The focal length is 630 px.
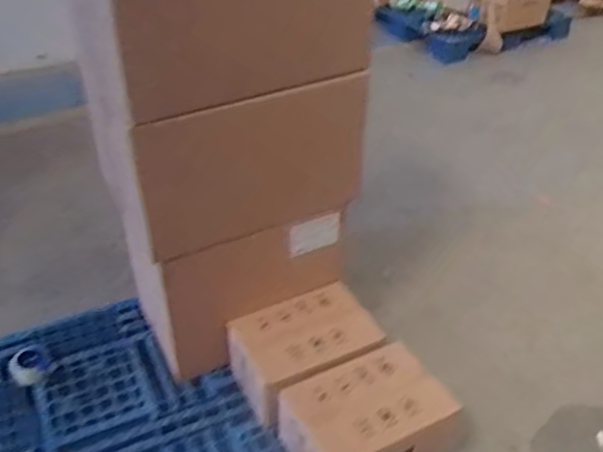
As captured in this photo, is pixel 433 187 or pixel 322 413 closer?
pixel 322 413

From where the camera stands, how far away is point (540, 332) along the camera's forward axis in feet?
6.565

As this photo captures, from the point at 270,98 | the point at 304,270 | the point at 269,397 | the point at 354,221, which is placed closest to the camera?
the point at 270,98

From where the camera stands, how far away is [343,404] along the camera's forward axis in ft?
4.807

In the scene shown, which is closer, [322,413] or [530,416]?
[322,413]

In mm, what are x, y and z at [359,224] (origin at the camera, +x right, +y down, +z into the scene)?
(200, -5, 2162)

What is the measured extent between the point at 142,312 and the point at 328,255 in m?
0.574

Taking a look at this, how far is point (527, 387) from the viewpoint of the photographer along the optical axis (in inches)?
73.40

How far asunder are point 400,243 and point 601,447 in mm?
869

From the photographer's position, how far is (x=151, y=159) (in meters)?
1.403

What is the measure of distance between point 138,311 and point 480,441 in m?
1.015

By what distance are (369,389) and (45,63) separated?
179.5 cm

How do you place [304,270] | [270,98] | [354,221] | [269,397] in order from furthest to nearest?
1. [354,221]
2. [304,270]
3. [269,397]
4. [270,98]

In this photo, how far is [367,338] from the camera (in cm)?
168.4

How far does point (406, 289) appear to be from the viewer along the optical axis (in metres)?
2.193

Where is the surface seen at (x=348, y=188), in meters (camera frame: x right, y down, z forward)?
(0.117, -0.093, 1.577)

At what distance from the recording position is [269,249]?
1609 millimetres

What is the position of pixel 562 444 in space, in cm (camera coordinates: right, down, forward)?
(71.5, 59.9, 173.9)

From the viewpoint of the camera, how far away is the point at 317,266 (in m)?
1.702

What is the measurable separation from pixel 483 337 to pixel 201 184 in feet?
3.575

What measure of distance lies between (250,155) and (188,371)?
640mm

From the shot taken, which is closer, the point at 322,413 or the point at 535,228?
the point at 322,413

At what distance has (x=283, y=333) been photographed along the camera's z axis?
164.0cm
